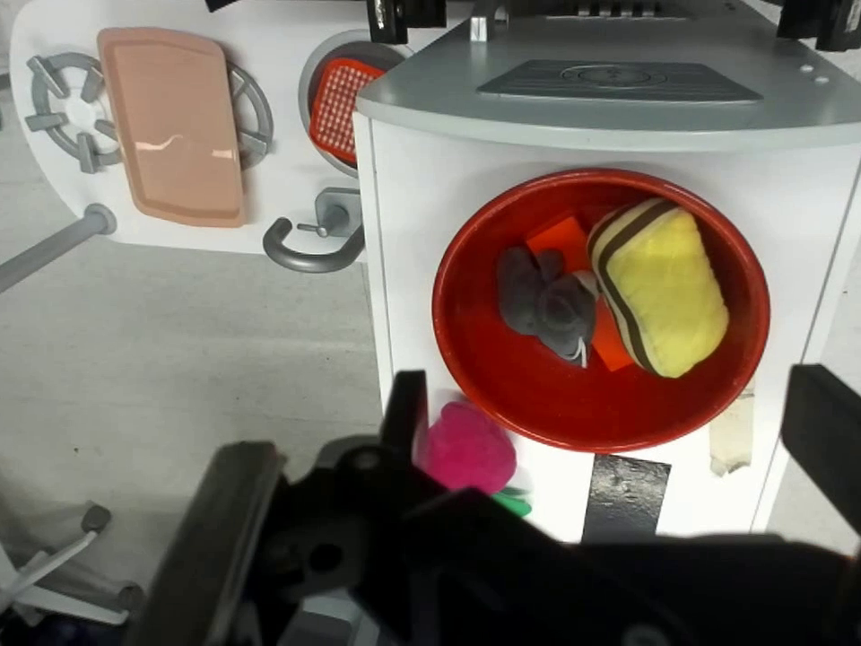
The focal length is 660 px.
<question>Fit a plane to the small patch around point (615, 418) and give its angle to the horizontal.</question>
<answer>51°</answer>
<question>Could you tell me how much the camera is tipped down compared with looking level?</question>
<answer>55°</answer>
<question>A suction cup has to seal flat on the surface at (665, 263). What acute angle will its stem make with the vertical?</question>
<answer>20°</answer>
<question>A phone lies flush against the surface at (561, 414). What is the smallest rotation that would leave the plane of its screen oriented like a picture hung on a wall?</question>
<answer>32°</answer>
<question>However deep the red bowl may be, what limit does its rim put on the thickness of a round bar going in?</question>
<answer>15 centimeters</answer>
